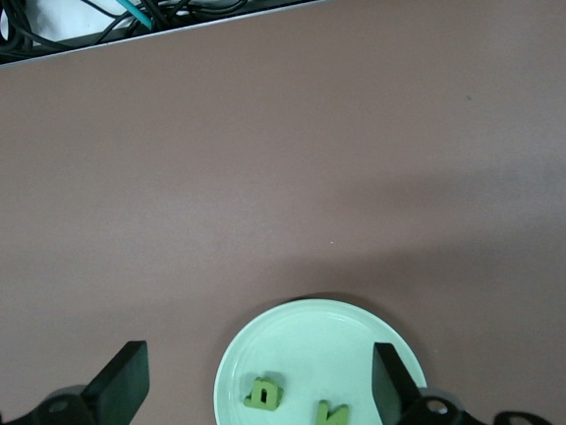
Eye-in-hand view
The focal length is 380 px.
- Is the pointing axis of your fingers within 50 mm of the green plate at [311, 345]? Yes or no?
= No
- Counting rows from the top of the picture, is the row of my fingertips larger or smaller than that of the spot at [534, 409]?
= Smaller
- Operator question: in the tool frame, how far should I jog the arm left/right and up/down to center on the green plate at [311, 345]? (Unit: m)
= 0.036 to the right, 0.079 down
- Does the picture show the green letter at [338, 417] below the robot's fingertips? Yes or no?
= Yes
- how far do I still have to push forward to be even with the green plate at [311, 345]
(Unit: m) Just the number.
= 0.203
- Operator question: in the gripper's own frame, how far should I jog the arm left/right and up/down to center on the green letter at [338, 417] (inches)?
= 2.4 to the right, 5.7 down
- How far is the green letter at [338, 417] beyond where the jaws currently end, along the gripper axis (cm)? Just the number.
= 18.8
